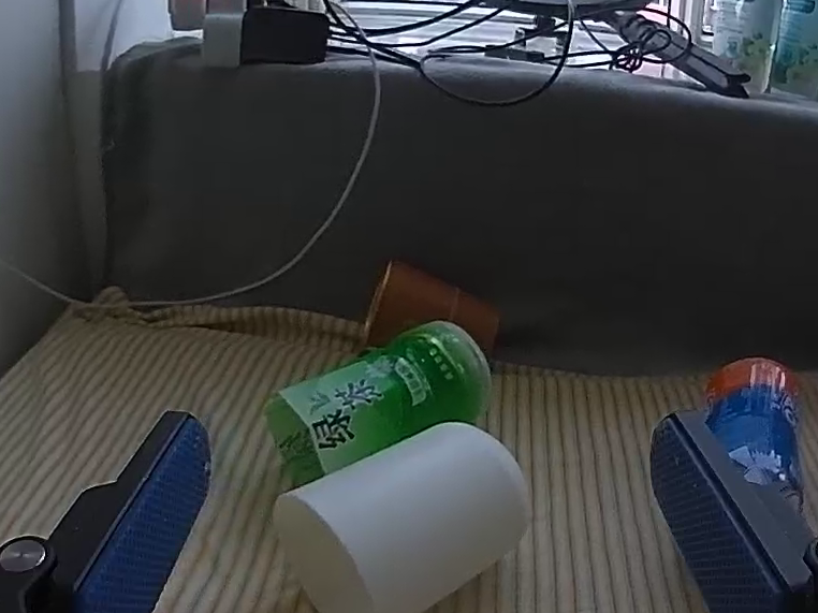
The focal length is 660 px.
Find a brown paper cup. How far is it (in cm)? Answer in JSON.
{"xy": [404, 300], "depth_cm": 42.7}
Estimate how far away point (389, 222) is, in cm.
47.7
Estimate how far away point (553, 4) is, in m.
0.65
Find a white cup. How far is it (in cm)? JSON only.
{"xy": [398, 528], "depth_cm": 23.5}
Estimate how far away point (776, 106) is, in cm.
44.4
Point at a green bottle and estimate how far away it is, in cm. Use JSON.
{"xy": [428, 378], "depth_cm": 34.7}
